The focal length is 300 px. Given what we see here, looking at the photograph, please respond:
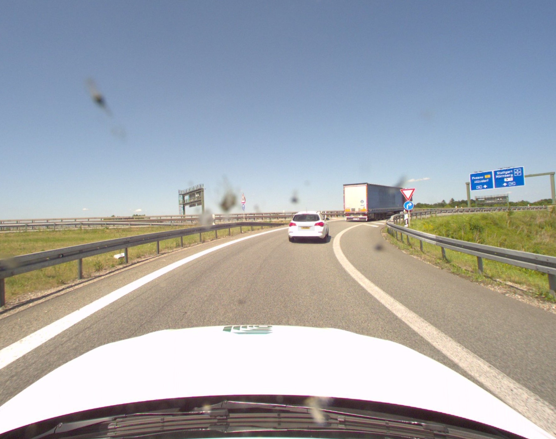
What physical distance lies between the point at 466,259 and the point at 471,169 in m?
79.4

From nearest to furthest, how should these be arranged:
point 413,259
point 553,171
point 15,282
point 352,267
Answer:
1. point 15,282
2. point 352,267
3. point 413,259
4. point 553,171

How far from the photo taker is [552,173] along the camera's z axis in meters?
66.4

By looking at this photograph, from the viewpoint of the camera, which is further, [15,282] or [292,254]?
[292,254]

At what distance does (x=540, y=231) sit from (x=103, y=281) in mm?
53769

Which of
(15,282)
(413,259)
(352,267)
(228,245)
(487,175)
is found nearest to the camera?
(15,282)

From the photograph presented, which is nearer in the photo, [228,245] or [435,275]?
[435,275]

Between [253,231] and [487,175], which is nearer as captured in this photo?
[253,231]

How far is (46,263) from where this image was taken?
17.2ft

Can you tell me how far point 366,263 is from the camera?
29.4 feet

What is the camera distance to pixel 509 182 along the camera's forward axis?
2824 inches

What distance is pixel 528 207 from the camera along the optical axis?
6310cm

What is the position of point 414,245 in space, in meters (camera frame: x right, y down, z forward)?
(5.61, 1.07, 13.54)

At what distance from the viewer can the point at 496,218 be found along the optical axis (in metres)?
42.5

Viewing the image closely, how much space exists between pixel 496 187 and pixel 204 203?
67.6 meters

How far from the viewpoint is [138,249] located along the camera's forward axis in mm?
11302

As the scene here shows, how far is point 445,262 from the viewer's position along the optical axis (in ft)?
30.4

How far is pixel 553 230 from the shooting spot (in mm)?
48913

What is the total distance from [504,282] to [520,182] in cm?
7877

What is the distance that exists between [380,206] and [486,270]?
92.3 ft

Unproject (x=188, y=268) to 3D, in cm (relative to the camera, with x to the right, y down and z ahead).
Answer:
(-230, 123, 750)

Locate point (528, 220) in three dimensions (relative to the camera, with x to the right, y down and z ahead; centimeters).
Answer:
(3628, 6, 4921)

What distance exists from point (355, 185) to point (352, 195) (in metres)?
1.30
